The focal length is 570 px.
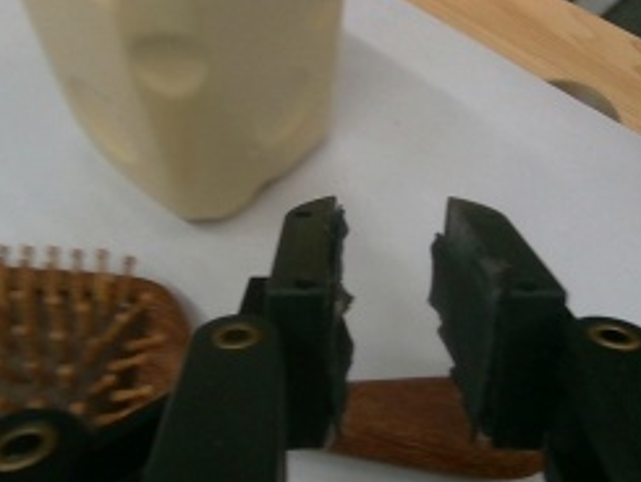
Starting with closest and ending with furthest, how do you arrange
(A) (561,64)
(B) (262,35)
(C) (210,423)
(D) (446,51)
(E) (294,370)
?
(C) (210,423) < (E) (294,370) < (B) (262,35) < (D) (446,51) < (A) (561,64)

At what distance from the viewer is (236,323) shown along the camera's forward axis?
0.077 meters

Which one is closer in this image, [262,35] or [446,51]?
[262,35]

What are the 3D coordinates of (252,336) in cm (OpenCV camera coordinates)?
(-0.9, 1.2, 7.5)

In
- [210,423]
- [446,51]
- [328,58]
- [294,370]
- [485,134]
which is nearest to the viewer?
[210,423]

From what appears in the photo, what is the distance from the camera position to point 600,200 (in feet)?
0.769

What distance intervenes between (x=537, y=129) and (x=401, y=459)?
161mm

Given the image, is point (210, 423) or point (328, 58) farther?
point (328, 58)

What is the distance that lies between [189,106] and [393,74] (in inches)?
5.34

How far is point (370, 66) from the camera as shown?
26.6 cm

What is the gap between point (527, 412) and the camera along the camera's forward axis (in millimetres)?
79

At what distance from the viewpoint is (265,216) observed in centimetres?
22.0

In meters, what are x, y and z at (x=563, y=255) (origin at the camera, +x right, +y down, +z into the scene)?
(0.095, 0.006, 0.219)

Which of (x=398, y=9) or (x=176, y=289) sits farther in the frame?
(x=398, y=9)

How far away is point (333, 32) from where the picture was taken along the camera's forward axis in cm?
18.4

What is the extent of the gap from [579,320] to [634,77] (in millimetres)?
285

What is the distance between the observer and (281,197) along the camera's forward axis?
225 millimetres

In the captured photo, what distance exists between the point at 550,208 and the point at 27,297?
19.4 centimetres

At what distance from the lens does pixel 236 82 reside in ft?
0.524

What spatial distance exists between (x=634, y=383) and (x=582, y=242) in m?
0.175

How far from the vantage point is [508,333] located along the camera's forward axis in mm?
76

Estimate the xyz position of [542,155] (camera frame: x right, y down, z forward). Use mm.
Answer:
(97, -37, 245)

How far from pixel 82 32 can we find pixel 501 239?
0.124m
